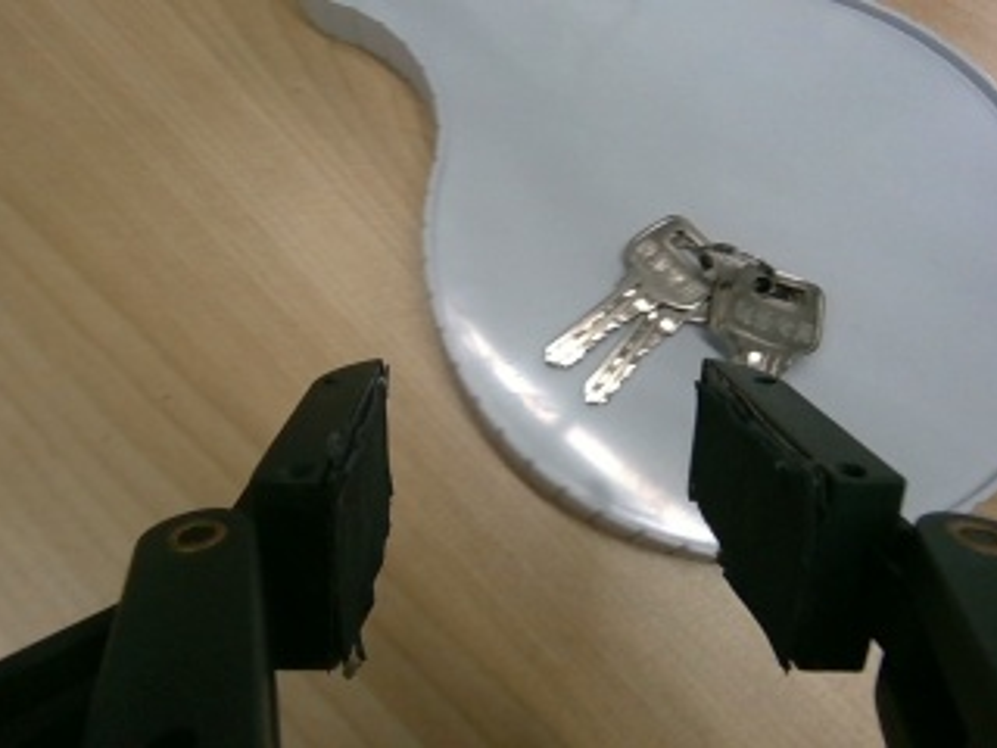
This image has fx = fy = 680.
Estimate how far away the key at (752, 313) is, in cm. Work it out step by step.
Physical size ~ 2.7 cm
Edge pixels: (715, 298), (818, 340)
Size in pixels = sqrt((818 - 715)**2 + (340 - 298)**2) = 111 px
Distance = focal length * physical size / size in pixels = 680 * 2.7 / 111 = 16.5 cm
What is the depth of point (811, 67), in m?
0.193
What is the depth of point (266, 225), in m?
0.197
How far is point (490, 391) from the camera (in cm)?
16.7
